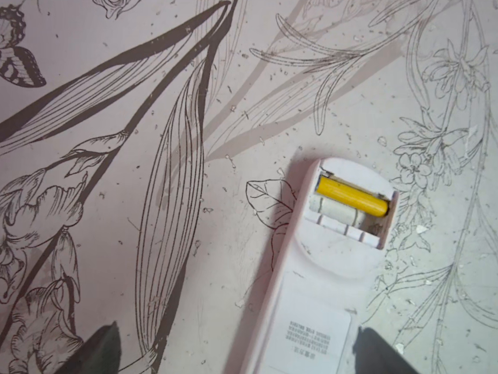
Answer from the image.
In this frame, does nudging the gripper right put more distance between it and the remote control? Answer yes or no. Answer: no
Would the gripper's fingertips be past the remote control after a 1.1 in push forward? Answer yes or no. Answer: no
